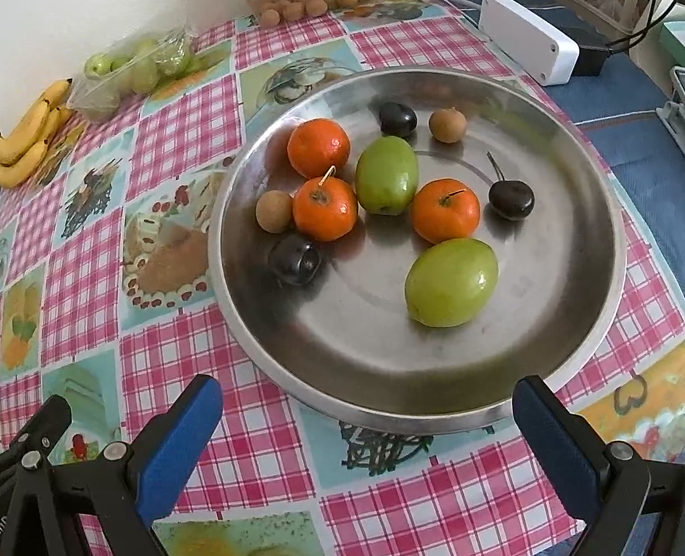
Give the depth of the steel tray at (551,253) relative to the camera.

Somewhere near 17.0 centimeters.

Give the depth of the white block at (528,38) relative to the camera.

Somewhere near 21.1 centimeters.

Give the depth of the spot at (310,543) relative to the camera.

Somewhere near 13.6 centimeters.

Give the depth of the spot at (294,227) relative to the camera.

Somewhere near 20.2 centimeters.

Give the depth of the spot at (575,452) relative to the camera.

Somewhere near 6.0 centimeters.

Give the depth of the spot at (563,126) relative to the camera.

Somewhere near 16.7 centimeters.

